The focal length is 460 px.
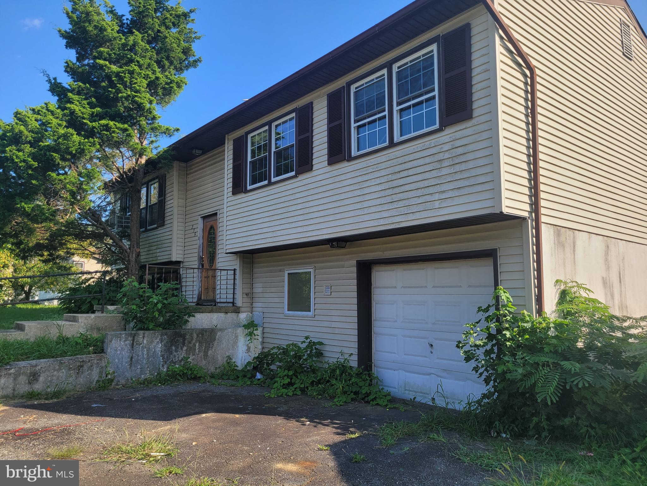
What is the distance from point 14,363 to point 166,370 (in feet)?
8.70

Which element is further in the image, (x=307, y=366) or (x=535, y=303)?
(x=307, y=366)

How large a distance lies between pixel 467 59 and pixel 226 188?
6839 millimetres

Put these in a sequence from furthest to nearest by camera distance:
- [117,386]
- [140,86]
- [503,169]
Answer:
[140,86] > [117,386] > [503,169]

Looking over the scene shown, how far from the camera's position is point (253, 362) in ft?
33.0

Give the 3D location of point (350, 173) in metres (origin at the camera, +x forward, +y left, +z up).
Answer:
(7.96, -0.47, 1.20)

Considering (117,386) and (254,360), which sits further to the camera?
(254,360)

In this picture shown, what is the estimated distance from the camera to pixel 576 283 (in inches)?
265

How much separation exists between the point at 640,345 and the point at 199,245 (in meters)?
10.4

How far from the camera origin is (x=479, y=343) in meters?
5.61

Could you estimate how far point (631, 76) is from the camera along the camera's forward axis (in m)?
9.38

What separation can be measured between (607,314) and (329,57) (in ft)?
19.0

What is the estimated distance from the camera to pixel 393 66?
743 cm

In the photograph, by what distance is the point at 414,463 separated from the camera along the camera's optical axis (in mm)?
4672

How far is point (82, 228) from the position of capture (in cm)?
1291

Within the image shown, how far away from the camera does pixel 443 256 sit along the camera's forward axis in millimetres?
7160

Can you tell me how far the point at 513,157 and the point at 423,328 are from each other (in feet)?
10.2

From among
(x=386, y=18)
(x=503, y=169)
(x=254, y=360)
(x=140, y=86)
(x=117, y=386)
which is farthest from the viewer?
(x=140, y=86)

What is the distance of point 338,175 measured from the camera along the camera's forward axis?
8203 mm

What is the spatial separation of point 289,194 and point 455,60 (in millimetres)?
4144

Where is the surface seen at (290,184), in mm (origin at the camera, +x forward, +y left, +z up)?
(9328, 679, 1180)

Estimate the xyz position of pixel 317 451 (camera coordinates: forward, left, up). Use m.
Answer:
(5.14, 0.07, -2.33)
